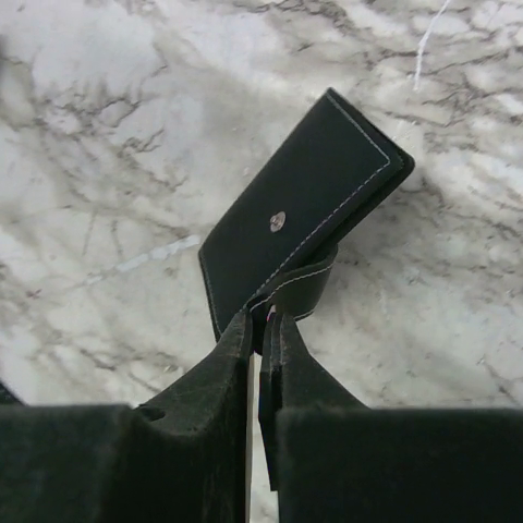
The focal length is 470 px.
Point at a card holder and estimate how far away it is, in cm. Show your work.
Pixel: (336, 168)
Endpoints: (213, 329), (376, 129)
Apparent size = √((376 − 213)² + (329 − 129)²) = 258 px
Physical size ≈ 10.6 cm
Depth = focal length × physical size / apparent size = 470 × 10.6 / 258 = 19.3 cm
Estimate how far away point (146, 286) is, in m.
0.279
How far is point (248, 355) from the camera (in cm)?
10.8
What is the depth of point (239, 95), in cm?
24.6
